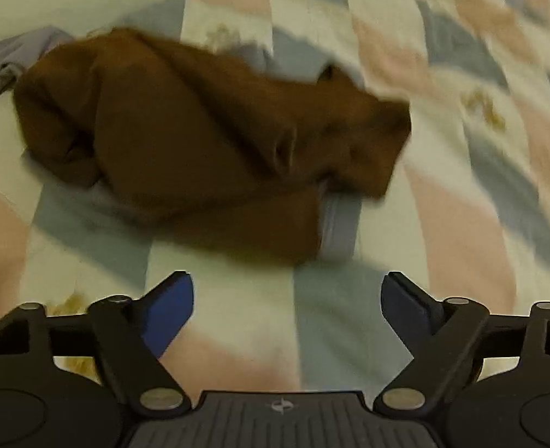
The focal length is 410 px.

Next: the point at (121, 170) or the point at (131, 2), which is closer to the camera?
The point at (121, 170)
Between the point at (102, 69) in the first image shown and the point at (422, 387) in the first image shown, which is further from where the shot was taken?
The point at (102, 69) in the first image shown
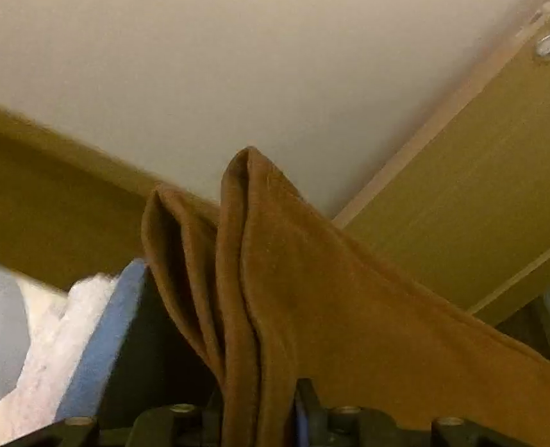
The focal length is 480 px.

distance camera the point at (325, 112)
43in
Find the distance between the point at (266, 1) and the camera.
36in
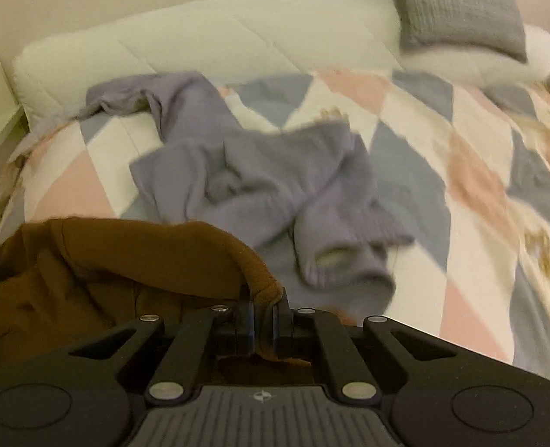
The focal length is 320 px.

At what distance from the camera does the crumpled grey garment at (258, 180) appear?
12in
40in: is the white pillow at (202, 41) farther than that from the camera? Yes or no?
No
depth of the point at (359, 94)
17in
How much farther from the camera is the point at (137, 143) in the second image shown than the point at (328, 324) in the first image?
34in
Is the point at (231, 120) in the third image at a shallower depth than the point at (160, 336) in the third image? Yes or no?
No
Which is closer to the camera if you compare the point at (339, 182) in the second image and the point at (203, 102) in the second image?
The point at (203, 102) in the second image
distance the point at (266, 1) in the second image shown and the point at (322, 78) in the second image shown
9in
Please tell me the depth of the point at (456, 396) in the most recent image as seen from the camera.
2in
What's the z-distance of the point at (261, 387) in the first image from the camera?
11in
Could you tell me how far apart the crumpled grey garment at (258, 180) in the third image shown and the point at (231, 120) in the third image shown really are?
6in
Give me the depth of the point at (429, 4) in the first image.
22in
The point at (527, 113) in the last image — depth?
18in
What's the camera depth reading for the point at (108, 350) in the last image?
3in
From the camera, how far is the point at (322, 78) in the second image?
41in
